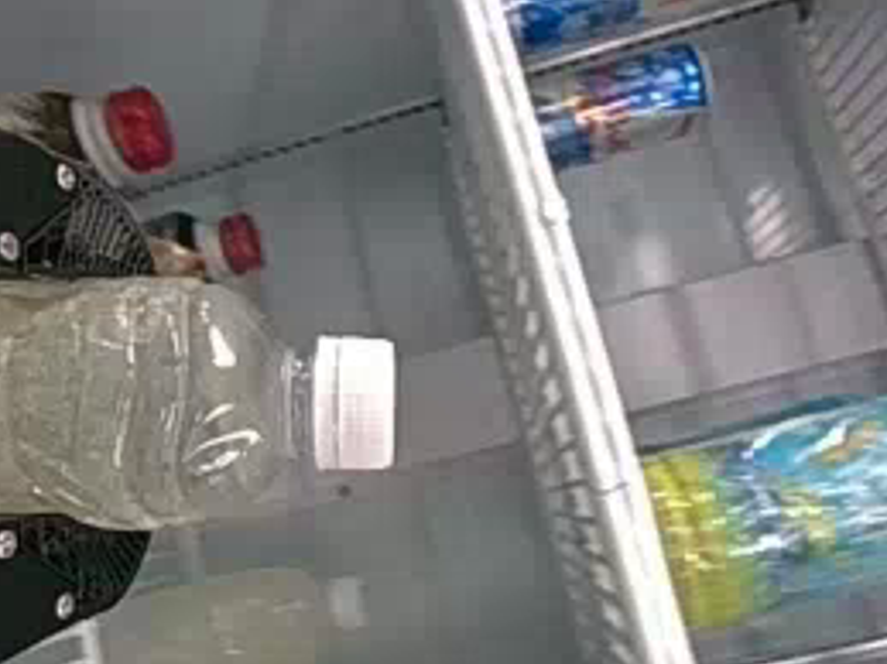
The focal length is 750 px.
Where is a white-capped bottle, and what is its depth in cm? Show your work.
Position in the image: (121, 402)
Endpoints: (83, 282), (83, 518)
Apparent size = 518 − 282 = 236 px
True size ≈ 4.7 cm
Depth = focal length × true size / apparent size = 750 × 4.7 / 236 = 14.9 cm
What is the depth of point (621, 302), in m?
0.57
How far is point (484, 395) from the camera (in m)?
0.57
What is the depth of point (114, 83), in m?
0.49
